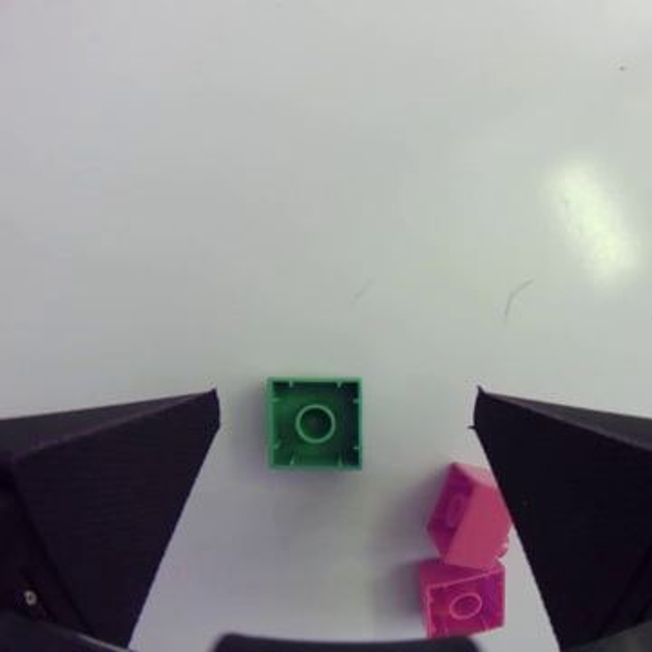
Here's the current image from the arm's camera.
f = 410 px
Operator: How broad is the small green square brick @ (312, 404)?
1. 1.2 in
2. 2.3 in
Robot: 1. 1.2 in
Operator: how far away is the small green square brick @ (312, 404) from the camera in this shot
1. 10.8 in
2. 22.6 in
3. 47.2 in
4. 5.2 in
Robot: 4. 5.2 in
